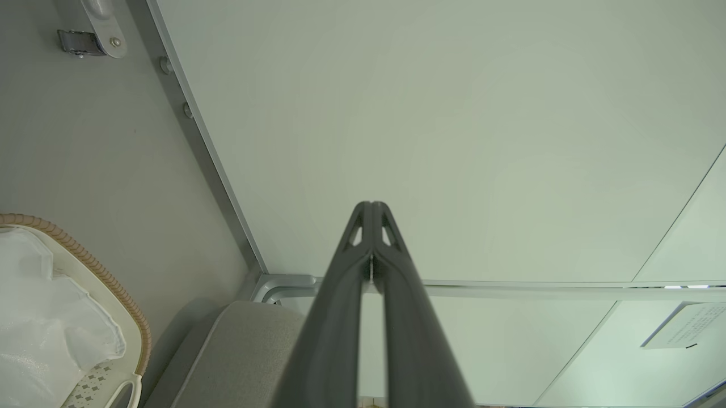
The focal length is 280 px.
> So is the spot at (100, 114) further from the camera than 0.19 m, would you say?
yes
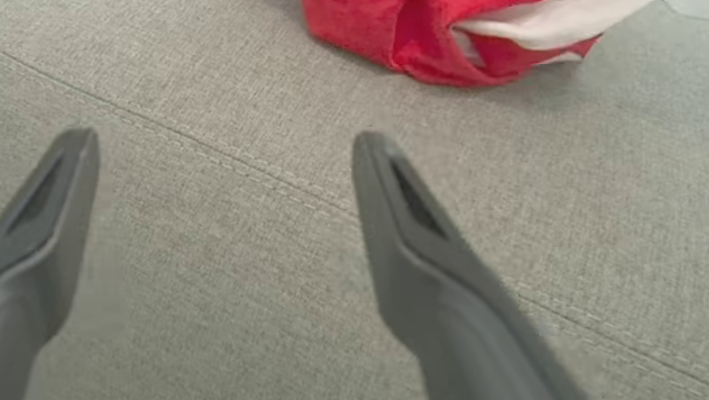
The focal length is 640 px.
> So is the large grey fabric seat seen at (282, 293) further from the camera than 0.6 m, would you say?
no
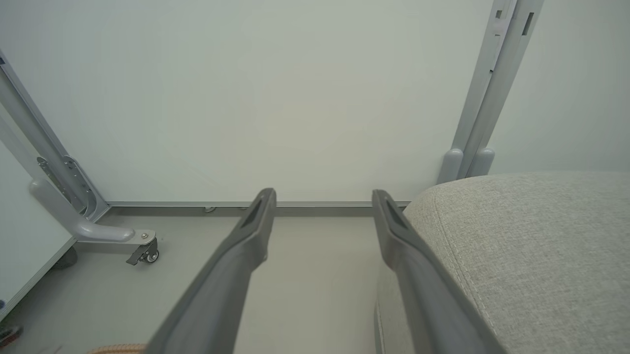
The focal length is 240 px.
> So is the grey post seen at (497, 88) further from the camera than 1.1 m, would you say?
no
